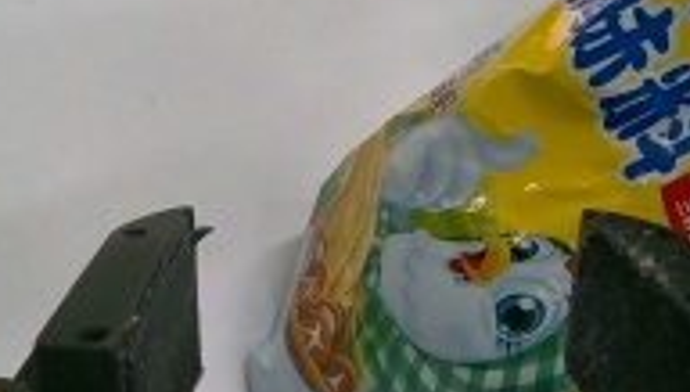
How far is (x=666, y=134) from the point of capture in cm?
16.0

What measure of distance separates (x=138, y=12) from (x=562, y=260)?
0.17 m

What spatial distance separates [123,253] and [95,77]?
0.16 metres

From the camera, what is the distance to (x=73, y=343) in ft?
0.24

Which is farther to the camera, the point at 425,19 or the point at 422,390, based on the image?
the point at 425,19

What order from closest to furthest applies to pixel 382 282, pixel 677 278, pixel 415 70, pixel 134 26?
pixel 677 278
pixel 382 282
pixel 134 26
pixel 415 70

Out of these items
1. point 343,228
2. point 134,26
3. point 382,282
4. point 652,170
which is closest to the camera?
point 652,170

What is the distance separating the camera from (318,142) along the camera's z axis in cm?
27.2

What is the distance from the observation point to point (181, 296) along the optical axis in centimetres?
9.6

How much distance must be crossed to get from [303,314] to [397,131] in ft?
0.17

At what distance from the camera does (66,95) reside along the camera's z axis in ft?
0.76

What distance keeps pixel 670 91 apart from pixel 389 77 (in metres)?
0.15

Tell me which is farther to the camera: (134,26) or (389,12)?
(389,12)

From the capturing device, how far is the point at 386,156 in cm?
19.8

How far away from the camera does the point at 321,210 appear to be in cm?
21.7

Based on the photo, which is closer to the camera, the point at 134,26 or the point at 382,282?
the point at 382,282

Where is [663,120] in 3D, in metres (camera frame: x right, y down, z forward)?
(0.064, -0.015, 0.162)

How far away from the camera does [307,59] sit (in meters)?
0.29

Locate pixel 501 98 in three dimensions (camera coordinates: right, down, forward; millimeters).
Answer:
(35, -22, 180)

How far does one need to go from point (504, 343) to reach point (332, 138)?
13.4 centimetres

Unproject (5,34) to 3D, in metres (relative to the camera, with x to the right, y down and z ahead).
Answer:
(-0.101, -0.048, 0.231)

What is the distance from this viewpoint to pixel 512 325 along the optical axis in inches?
6.22
